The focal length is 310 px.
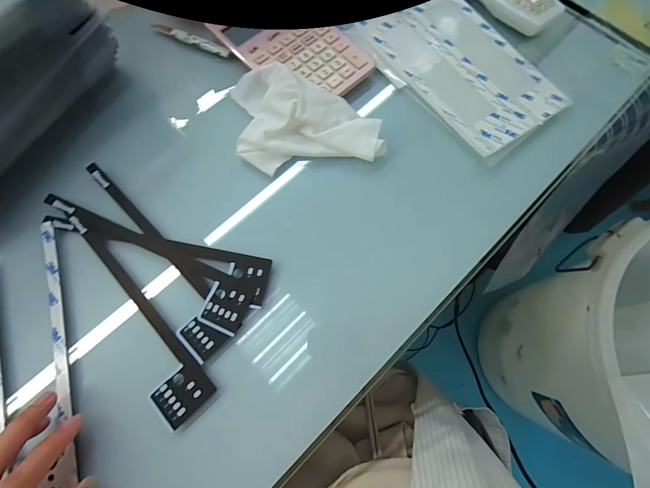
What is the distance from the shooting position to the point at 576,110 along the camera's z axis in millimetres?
335

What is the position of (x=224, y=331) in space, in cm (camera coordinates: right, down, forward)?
(-8.5, 7.4, 26.3)

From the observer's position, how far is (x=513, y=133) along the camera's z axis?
12.64 inches

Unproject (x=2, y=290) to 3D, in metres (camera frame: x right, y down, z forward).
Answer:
(-0.285, 0.041, 0.275)

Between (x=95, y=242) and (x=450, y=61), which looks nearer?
(x=95, y=242)

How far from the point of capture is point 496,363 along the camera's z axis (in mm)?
844

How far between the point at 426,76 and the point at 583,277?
52.7 cm

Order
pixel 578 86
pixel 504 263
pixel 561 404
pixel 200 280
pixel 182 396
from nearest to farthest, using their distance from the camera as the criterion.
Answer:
pixel 182 396 < pixel 200 280 < pixel 578 86 < pixel 504 263 < pixel 561 404

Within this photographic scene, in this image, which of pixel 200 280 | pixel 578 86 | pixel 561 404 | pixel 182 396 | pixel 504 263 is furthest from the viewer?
pixel 561 404

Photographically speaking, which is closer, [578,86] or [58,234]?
[58,234]

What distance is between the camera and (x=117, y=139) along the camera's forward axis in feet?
1.220

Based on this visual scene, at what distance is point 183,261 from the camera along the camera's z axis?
0.283 meters

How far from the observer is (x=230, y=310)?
0.886 ft

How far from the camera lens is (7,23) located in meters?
0.242

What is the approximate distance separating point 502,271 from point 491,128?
290 mm

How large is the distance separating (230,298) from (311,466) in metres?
0.201

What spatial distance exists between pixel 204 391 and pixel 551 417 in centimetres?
74.1

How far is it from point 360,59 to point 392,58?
0.039 m

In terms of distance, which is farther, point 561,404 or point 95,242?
point 561,404

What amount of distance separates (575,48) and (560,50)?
0.018 metres

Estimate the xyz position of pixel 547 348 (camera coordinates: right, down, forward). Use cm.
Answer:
(46.1, 21.6, 64.4)

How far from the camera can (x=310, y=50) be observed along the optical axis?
343mm

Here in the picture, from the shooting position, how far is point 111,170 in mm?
375
